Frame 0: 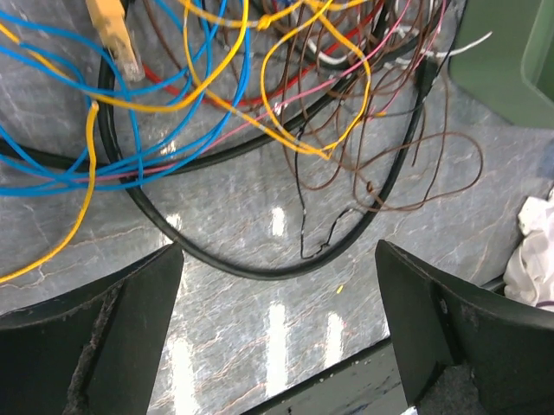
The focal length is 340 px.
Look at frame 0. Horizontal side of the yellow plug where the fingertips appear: right
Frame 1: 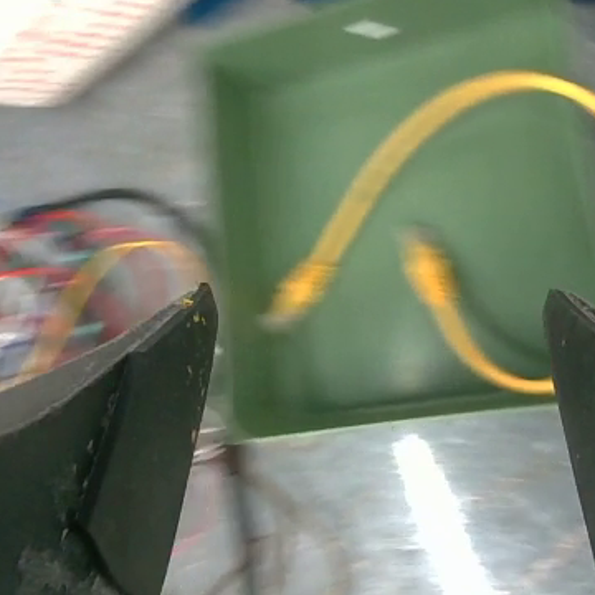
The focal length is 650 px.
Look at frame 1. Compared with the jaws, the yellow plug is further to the right in the image.
